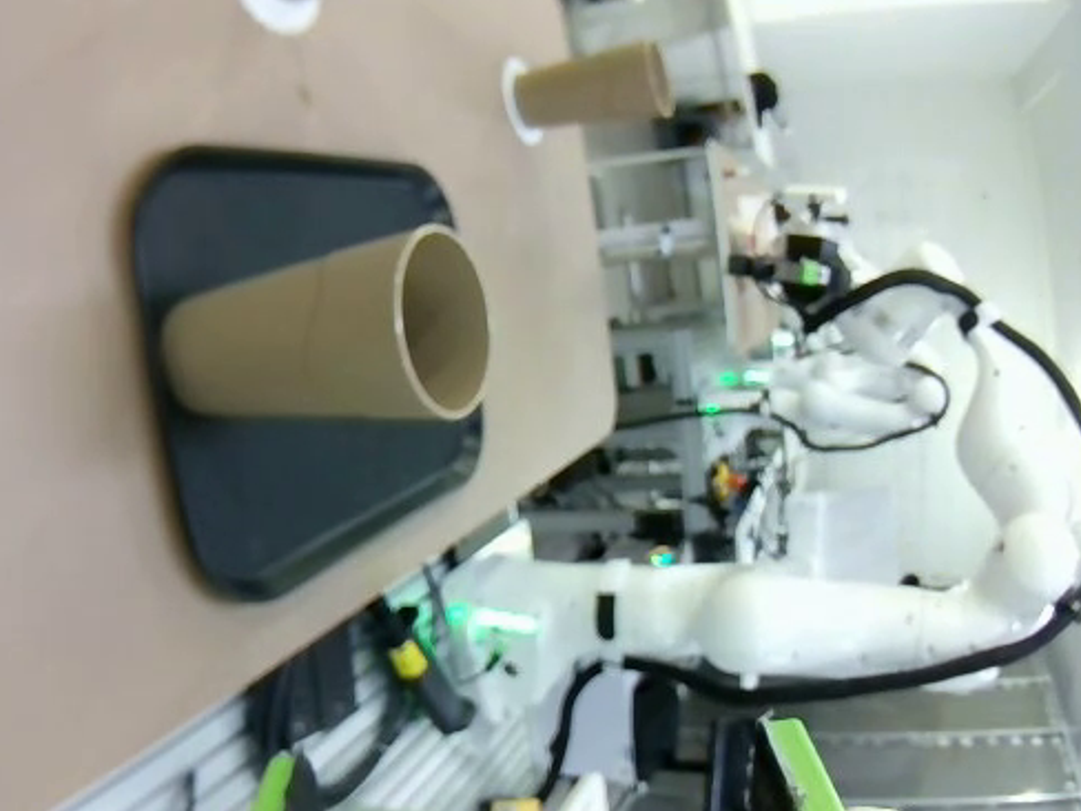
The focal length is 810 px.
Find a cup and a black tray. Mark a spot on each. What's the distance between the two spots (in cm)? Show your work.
Cup: pixel (366, 331), depth ≈ 32.4 cm
Black tray: pixel (282, 497), depth ≈ 48.6 cm
Gap in the image plane ≈ 10.5 cm
Depth gap = 48.6 − 32.4 = 16.2 cm
Distance = √(gap in the image plane² + depth gap²) = √(10.5² + 16.2²) = 19.3 cm
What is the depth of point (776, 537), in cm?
264.2
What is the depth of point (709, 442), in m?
2.180
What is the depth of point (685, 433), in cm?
219.4
